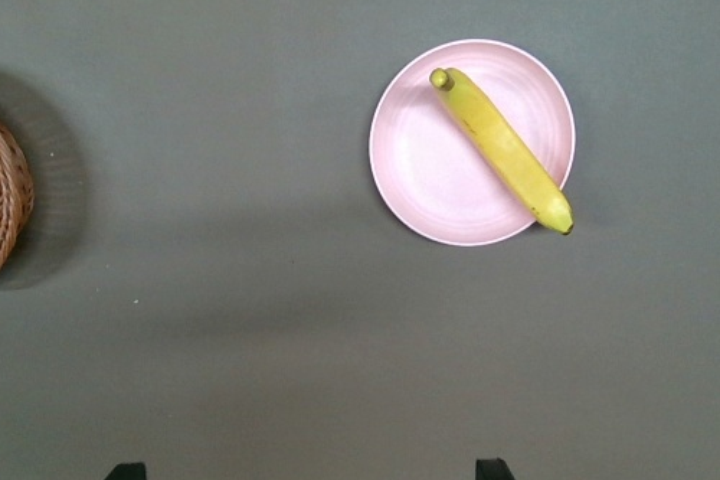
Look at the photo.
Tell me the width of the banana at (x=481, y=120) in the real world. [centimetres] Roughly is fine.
3
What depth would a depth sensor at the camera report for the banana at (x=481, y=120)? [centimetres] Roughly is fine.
50
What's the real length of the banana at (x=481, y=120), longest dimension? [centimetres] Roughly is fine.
20
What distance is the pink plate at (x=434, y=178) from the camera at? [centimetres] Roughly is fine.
56
